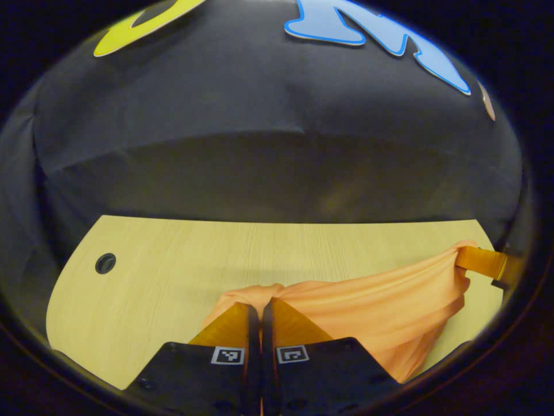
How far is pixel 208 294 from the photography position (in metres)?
0.265

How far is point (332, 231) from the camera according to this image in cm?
40.6

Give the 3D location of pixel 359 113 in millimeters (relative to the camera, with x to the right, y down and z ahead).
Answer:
(127, -160, 223)

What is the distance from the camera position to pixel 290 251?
1.171 feet

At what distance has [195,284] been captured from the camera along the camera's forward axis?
0.277 meters

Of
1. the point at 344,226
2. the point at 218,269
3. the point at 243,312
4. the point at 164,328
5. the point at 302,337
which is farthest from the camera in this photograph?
the point at 344,226

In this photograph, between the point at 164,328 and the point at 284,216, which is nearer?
the point at 164,328

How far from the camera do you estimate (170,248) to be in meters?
0.336

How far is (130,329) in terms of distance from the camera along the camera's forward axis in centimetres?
17.1

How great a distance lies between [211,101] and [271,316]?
286mm

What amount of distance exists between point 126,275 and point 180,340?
7.70 inches

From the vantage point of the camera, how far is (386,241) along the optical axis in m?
0.383

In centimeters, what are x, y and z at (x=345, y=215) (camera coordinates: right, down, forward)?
(16.0, 1.9, 40.5)

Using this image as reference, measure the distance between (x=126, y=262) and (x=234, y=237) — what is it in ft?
0.848

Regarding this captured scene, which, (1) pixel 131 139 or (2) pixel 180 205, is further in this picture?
(2) pixel 180 205

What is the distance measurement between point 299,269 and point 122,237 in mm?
432

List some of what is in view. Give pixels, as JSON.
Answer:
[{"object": "black cloth wall", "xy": [257, 133]}]

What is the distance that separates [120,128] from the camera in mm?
207
